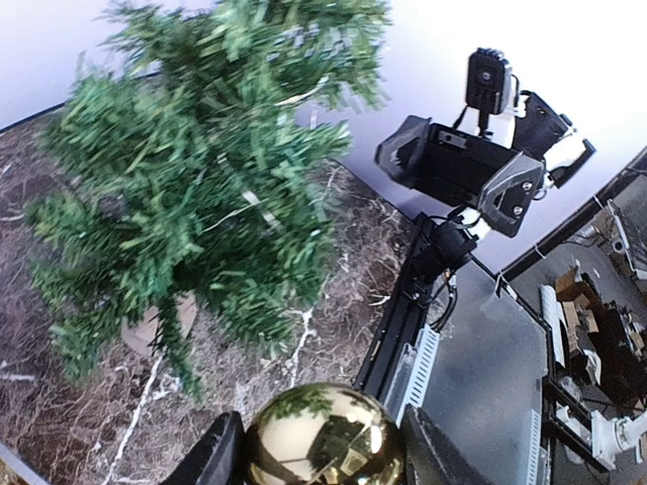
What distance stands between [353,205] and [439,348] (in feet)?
1.122

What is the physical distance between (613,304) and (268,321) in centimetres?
411.1

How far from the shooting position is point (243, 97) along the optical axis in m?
0.129

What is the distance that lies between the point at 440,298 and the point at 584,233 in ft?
1.410

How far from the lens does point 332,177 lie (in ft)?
2.501

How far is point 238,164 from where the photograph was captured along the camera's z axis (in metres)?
0.142

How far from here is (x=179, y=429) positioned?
32.7 centimetres

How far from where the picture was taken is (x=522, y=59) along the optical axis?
1.867 feet

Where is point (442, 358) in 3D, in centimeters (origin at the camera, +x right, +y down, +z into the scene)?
(23.5, 21.1, 58.8)

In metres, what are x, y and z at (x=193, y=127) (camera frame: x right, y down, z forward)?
(-0.050, -0.048, 0.131)

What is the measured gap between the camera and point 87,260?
179mm

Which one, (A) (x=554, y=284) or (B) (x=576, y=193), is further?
(A) (x=554, y=284)

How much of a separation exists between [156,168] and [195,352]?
12.35 inches

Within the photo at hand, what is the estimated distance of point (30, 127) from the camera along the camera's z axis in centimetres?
43.6

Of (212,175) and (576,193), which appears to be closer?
(212,175)

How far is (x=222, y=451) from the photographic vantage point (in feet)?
0.224

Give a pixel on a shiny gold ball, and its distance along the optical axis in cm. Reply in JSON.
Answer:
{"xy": [322, 437], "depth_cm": 7.6}

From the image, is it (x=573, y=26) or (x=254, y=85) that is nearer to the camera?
(x=254, y=85)
